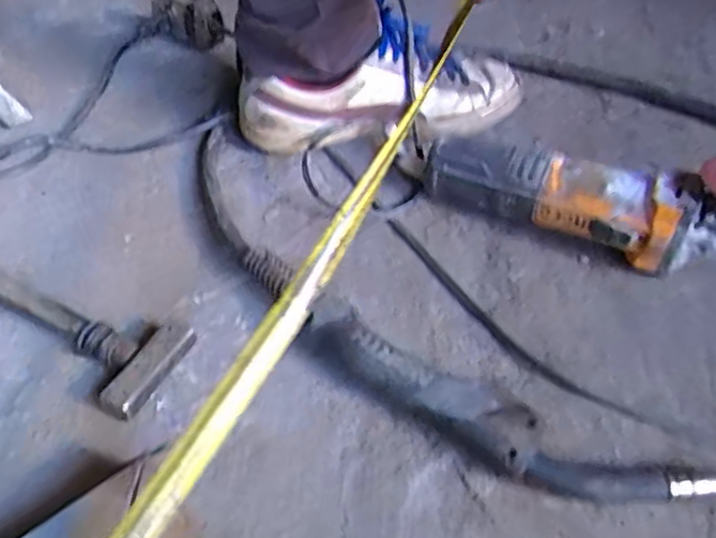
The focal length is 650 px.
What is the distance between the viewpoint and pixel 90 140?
644 millimetres

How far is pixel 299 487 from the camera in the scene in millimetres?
407

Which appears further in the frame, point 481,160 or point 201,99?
point 201,99

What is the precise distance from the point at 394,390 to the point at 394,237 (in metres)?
0.17

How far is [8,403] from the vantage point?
43.7 cm

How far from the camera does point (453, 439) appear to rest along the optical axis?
430 millimetres

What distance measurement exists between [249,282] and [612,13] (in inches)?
27.10

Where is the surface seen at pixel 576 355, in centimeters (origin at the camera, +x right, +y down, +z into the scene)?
(16.0, 6.5, 49.2)

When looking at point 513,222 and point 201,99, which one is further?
point 201,99

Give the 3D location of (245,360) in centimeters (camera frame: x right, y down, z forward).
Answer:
(-6.1, 5.0, 34.4)

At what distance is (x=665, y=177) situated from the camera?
0.53 meters

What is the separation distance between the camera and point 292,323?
0.35 meters

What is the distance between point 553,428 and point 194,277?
29.9 centimetres

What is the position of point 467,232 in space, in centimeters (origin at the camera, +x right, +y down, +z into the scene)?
(9.5, -3.2, 58.7)

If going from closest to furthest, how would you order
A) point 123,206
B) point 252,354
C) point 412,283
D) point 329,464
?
point 252,354
point 329,464
point 412,283
point 123,206

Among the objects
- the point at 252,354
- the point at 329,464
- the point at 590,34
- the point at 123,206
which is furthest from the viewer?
the point at 590,34

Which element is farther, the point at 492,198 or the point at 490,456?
the point at 492,198

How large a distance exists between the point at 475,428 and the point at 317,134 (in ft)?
1.07

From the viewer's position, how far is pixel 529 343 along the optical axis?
0.50m

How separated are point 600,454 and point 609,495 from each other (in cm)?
4.7

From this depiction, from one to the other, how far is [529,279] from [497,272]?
1.02 inches

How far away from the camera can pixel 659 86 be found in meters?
0.74

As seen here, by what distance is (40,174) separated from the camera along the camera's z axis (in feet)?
2.01
